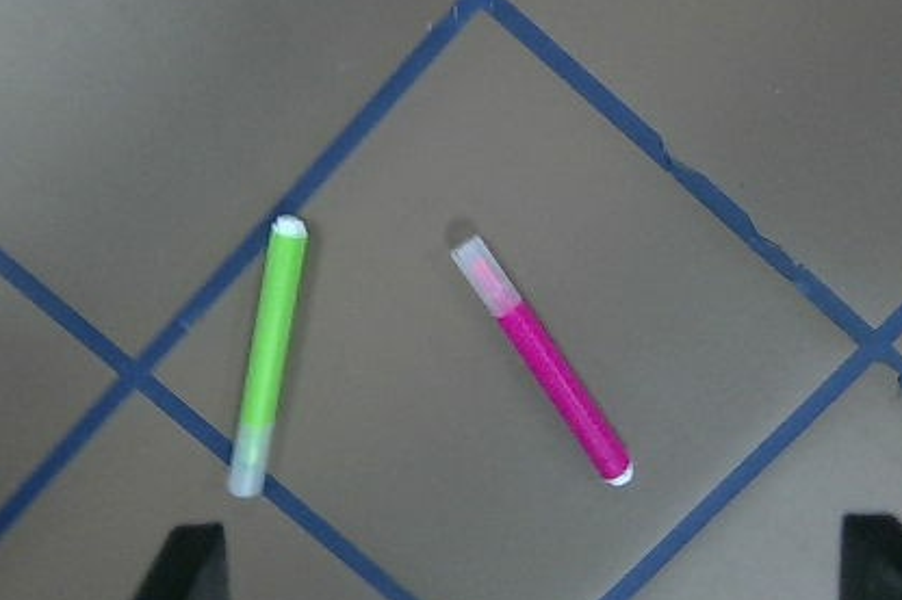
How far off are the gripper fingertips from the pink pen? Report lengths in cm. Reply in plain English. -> The straight-line distance between the gripper tips and the pink pen is 29.9 centimetres.
